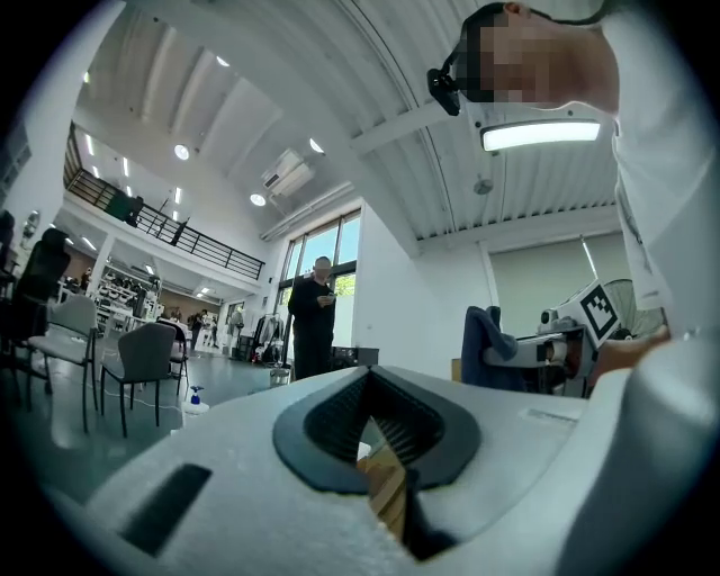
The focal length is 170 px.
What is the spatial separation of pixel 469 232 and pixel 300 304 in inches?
104.09

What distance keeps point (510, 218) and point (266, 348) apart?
5859 millimetres

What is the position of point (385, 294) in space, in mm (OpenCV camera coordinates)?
(369, 163, 2997)

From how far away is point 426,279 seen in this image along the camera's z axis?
267.7 cm

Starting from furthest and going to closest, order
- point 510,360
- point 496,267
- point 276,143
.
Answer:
point 276,143 > point 496,267 > point 510,360

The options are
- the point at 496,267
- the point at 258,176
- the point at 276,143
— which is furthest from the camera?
the point at 258,176

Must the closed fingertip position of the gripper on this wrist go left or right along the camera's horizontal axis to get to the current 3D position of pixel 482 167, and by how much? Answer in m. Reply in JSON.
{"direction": "right", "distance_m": 1.260}

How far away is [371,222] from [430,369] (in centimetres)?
315.4

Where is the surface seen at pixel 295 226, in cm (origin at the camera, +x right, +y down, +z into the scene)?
(-242.9, -205.4, 554.7)

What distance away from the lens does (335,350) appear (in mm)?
2068

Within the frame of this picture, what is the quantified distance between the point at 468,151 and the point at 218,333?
855.3 centimetres

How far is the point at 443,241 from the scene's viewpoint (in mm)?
2613

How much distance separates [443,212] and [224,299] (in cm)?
826.9

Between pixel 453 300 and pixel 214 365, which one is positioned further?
pixel 214 365

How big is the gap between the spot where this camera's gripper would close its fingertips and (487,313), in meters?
0.14

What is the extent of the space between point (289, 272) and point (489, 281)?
17.889 ft

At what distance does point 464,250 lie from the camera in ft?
8.16

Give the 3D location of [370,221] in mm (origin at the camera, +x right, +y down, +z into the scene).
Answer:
(141, -1476, 3764)

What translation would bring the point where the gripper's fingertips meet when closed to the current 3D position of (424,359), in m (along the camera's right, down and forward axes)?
(0.876, 1.044, 2.197)

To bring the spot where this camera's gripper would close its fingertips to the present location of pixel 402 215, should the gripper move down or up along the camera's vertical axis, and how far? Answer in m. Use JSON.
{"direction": "up", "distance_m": 1.009}

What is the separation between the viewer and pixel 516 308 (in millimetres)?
1970

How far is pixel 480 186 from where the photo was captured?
1.29 metres

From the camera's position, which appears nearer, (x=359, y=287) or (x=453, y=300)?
(x=453, y=300)

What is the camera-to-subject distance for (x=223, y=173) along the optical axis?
4.28 m

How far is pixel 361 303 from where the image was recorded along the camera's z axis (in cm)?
316.6

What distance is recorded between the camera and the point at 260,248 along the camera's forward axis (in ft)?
19.68

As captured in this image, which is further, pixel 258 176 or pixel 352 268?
pixel 258 176
